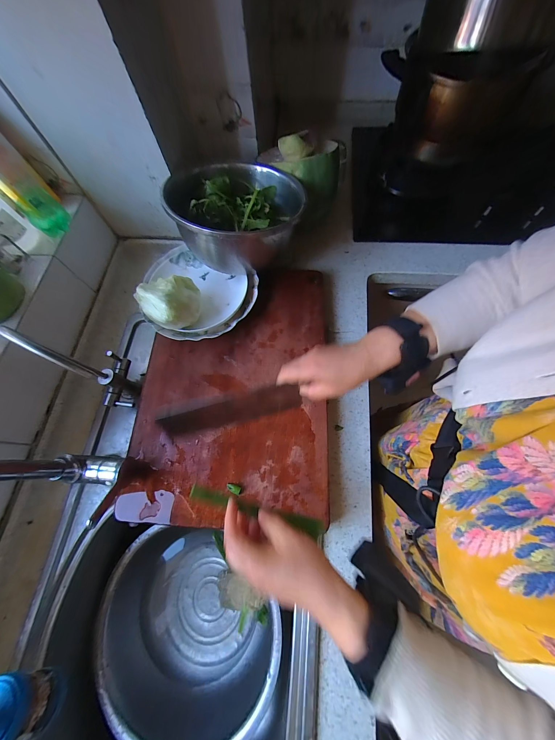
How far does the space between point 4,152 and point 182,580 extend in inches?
33.88

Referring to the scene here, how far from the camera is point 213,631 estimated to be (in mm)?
542

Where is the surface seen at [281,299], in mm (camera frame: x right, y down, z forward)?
(9, -146, 539)

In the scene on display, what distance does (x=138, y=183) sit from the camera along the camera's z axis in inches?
19.42

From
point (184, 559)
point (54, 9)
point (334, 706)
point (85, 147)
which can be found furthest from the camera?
point (184, 559)

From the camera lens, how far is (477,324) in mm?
298

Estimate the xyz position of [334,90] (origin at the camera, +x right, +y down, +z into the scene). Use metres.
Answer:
(0.176, -0.864, 0.807)

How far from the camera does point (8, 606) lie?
40.3cm

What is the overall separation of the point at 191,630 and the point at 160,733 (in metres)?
0.13

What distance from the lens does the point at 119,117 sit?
0.39m

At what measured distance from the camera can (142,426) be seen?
46.4 cm

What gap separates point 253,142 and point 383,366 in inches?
22.69

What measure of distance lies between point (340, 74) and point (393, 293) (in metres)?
0.66

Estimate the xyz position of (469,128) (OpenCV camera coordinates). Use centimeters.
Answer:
(38.4, -48.2, 52.2)

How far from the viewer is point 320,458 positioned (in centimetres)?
42.9

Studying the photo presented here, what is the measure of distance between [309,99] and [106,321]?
89.6cm

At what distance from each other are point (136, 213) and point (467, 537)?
738mm

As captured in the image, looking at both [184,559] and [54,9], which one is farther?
[184,559]

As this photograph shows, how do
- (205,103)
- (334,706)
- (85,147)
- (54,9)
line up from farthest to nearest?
(205,103), (85,147), (334,706), (54,9)

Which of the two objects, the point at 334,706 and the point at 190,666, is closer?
the point at 334,706

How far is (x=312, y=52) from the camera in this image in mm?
642

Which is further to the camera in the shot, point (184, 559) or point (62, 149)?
point (184, 559)

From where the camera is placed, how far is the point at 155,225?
1.901 ft
